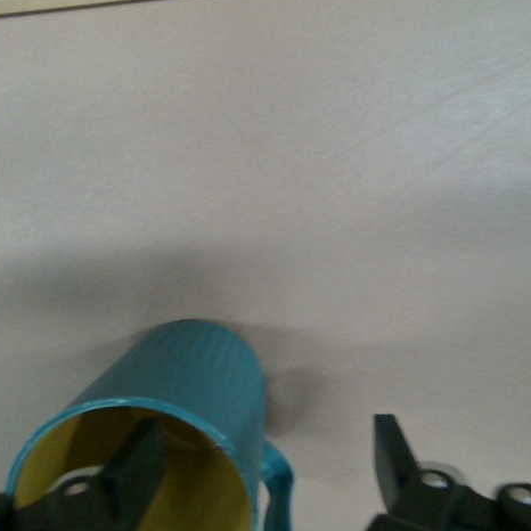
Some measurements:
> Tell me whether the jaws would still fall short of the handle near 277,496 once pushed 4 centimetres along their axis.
Yes
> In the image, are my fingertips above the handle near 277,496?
Yes
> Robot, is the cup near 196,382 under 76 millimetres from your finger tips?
Yes
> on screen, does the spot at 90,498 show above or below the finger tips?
Below
